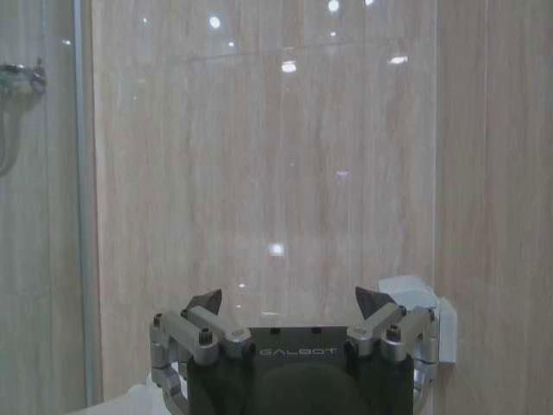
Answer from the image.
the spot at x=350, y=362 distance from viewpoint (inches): 5.0
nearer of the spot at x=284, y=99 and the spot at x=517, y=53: spot at x=517, y=53
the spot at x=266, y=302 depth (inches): 33.2
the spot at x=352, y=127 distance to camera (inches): 30.7
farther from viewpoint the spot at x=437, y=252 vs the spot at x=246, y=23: spot at x=246, y=23
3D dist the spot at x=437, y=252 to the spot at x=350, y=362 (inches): 27.7
